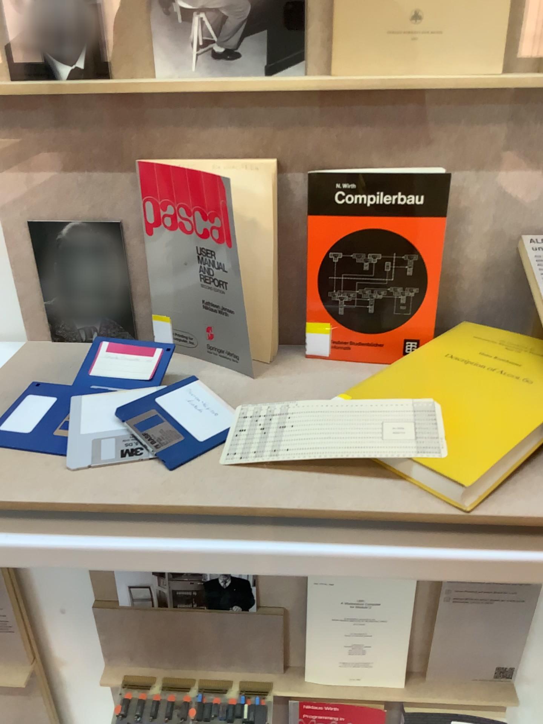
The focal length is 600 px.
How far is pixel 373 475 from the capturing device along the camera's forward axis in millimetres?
495

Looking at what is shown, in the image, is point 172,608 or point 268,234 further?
point 172,608

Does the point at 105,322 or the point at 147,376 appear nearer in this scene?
the point at 147,376

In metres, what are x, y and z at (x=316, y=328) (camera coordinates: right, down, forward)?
(0.05, -0.03, 0.68)

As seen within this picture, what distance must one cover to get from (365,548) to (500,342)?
283 mm

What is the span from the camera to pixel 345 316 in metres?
0.67

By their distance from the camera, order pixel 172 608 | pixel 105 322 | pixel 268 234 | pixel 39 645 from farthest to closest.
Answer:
pixel 39 645, pixel 172 608, pixel 105 322, pixel 268 234

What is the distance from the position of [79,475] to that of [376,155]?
0.42 metres

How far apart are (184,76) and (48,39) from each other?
5.5 inches

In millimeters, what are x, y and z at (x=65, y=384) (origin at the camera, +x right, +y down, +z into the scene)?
(-213, 32, 623)

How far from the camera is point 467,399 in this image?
0.53m

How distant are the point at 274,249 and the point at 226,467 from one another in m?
0.27

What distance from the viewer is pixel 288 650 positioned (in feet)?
3.42

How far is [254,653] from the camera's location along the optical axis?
1041mm

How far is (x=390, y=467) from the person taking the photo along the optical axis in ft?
1.62

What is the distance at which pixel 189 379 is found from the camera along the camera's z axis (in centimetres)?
63

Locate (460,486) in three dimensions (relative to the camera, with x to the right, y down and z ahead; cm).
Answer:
(15, 10, 46)

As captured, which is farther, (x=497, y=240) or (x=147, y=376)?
(x=497, y=240)

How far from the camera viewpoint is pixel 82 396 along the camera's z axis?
22.9 inches

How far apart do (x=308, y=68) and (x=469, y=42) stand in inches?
6.0

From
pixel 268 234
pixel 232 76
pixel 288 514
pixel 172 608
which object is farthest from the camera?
pixel 172 608

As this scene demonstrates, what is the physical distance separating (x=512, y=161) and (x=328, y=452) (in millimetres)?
362

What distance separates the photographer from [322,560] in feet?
1.57
